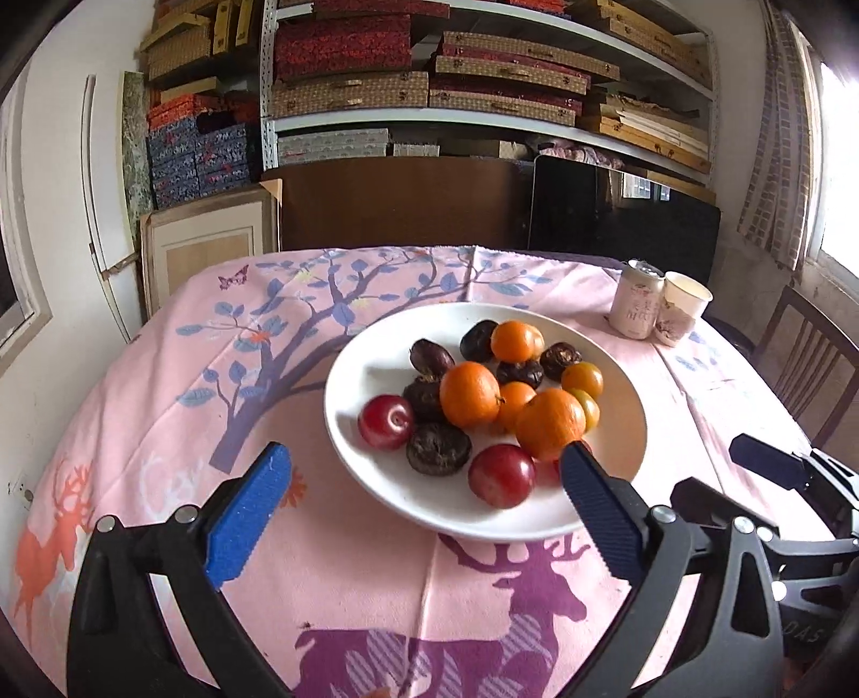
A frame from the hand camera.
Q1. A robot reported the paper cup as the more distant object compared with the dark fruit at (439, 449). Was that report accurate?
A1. yes

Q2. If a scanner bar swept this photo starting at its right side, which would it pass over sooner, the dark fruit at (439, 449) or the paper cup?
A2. the paper cup

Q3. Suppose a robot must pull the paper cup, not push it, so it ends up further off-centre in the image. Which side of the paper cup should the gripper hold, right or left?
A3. right

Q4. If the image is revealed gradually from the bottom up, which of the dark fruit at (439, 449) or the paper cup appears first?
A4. the dark fruit

